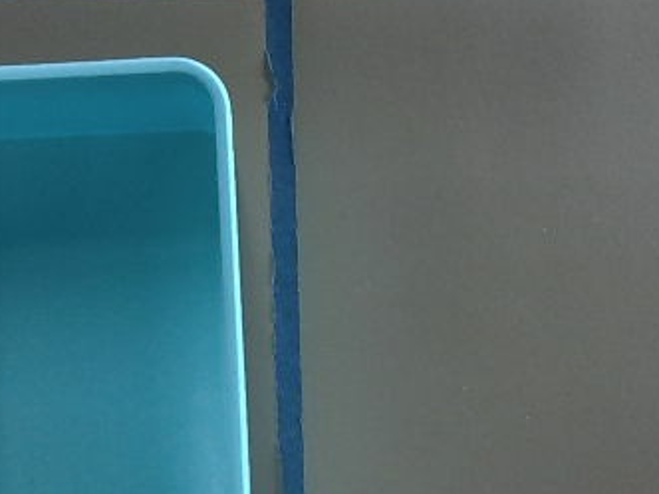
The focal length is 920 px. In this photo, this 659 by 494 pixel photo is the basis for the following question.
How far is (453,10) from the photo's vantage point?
351mm

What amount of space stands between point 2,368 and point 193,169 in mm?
104

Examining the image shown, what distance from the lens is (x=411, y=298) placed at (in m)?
0.356

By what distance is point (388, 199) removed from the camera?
354 mm

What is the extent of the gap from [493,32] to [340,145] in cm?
7.4

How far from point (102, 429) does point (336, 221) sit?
0.390 feet

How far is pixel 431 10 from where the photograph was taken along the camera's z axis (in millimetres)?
351

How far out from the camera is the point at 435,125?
353 mm

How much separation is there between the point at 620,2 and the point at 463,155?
86mm

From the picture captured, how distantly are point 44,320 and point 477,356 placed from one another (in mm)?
166

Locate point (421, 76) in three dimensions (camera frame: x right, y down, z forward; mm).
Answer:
(36, -66, 352)

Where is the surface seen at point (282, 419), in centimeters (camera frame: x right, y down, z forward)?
(-1.8, 6.7, 35.9)

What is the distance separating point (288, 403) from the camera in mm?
358

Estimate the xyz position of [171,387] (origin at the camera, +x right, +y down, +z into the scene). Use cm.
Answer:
(-6.0, 5.4, 35.5)

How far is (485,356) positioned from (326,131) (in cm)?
10.7

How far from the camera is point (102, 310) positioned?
0.354 m

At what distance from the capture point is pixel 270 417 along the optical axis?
358mm

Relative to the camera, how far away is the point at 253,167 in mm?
353
